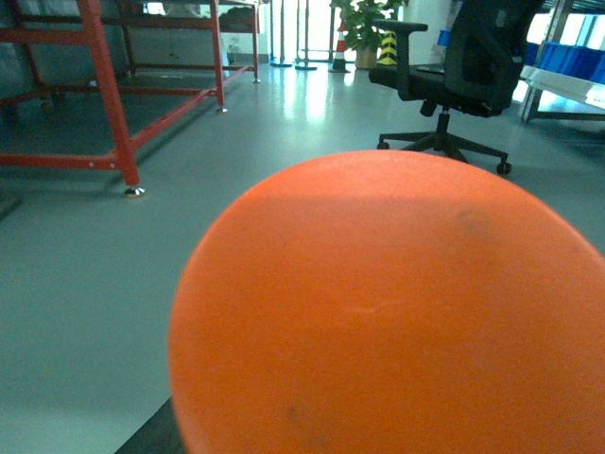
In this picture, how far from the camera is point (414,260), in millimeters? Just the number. 73
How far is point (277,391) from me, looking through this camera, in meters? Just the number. 0.062
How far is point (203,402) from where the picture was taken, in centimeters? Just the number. 6.3
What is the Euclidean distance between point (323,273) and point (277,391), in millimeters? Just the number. 22
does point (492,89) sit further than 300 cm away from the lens no
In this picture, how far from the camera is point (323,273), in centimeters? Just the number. 7.3
